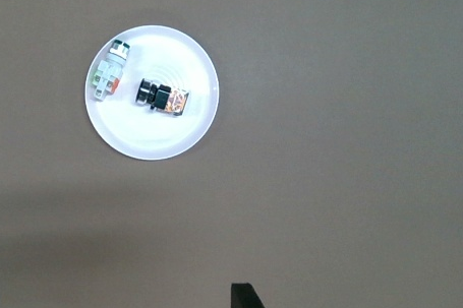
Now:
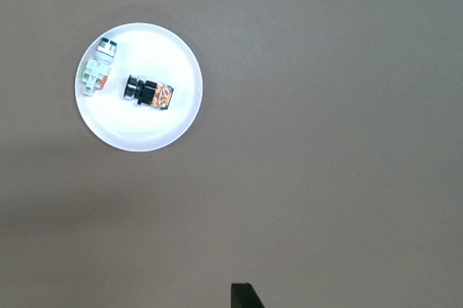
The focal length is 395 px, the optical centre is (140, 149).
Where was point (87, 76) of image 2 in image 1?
[97, 79]
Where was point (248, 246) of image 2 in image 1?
[268, 265]
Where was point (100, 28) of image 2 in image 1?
[112, 31]
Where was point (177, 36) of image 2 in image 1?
[193, 39]
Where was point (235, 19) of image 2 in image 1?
[252, 24]
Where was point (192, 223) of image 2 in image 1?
[207, 238]
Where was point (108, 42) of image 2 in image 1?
[121, 44]
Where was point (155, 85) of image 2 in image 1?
[169, 90]
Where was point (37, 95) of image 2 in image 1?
[45, 99]
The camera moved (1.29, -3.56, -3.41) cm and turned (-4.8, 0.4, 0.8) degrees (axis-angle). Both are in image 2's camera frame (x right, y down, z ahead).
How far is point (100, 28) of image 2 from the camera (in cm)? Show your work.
Same point in image 1: (112, 31)
Lens distortion: small
Without the rotation = (112, 31) rotated by (4.8, -0.4, -0.8) degrees = (106, -6)
Shift in y = -6 - 28 = -34 px
Pixels from centre = -6 - 149 = -155 px
Depth = (focal length * move down - pixels from centre * move ahead) / shift = (395 * (-3.56) - (-155) * (-3.41)) / (-34) = (-1406.2 - 528.55) / (-34) = -1934.75 / (-34) = 56.9 cm
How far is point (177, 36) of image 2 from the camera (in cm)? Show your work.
Same point in image 1: (193, 39)
Lens distortion: small
Without the rotation = (193, 39) rotated by (4.8, -0.4, -0.8) degrees = (190, 2)
Shift in y = 2 - 36 = -34 px
Pixels from centre = 2 - 149 = -147 px
Depth = (focal length * move down - pixels from centre * move ahead) / shift = (395 * (-3.56) - (-147) * (-3.41)) / (-34) = (-1406.2 - 501.27) / (-34) = -1907.47 / (-34) = 56.1 cm
